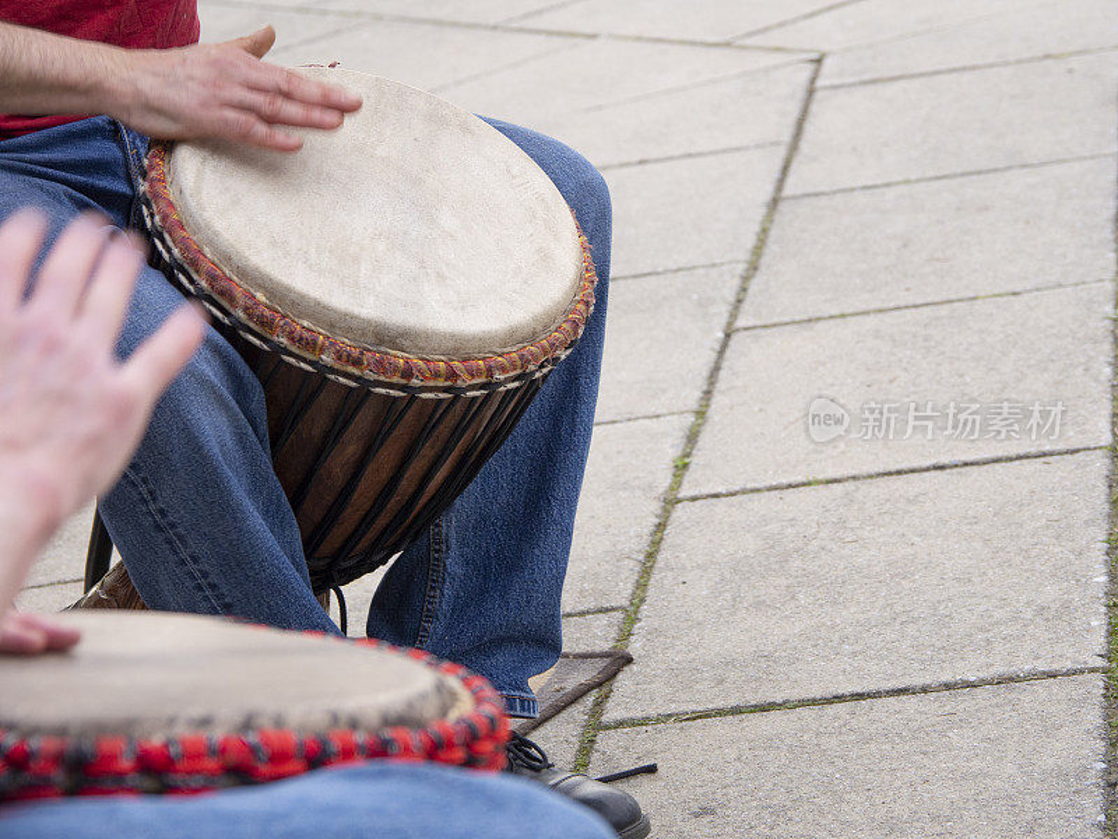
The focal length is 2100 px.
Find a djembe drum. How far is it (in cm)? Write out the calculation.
Position in the image: (376, 302)
Opposite edges: (326, 67), (422, 529)
Size in pixels = √((422 − 326)² + (529 − 67)²) = 472 px
True size ≈ 35.7 cm
Distance = focal length × true size ÷ size in pixels = 2100 × 35.7 ÷ 472 = 158.8 cm
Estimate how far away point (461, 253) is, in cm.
162.0
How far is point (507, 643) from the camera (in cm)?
182.8
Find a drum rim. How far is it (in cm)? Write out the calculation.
Position in the image: (337, 347)
Opposite edges: (153, 234), (551, 364)
Size in pixels = √((551 − 153)² + (364 − 234)²) = 419 px
True size ≈ 30.6 cm
Distance = focal length × true size ÷ size in pixels = 2100 × 30.6 ÷ 419 = 153.4 cm
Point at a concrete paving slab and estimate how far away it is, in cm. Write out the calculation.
Position in the image: (876, 586)
Opposite edges: (633, 636), (1103, 544)
Size in pixels = √((1103 − 633)² + (636 − 544)²) = 479 px
True size ≈ 44.2 cm
Distance = focal length × true size ÷ size in pixels = 2100 × 44.2 ÷ 479 = 193.8 cm
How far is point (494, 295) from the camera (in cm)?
160.2
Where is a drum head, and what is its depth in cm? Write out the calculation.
Position in the image: (389, 227)
Opposite edges: (167, 181), (582, 269)
Size in pixels = √((582 − 167)² + (269 − 181)²) = 424 px
True size ≈ 32.3 cm
Distance = focal length × true size ÷ size in pixels = 2100 × 32.3 ÷ 424 = 160.0 cm
